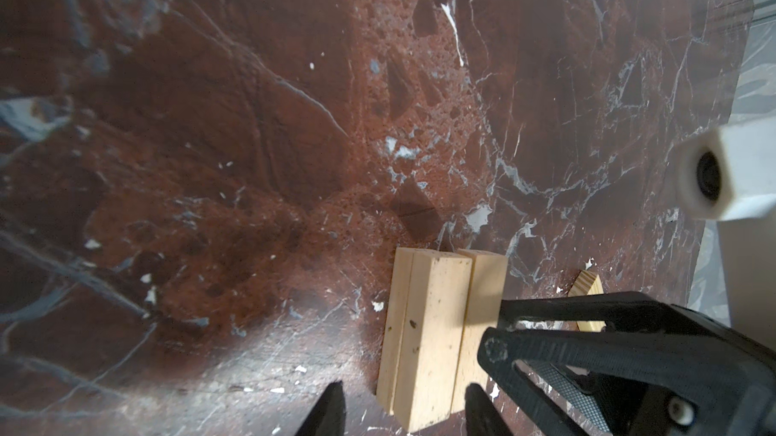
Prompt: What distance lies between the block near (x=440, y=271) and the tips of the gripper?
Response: About 5.0 centimeters.

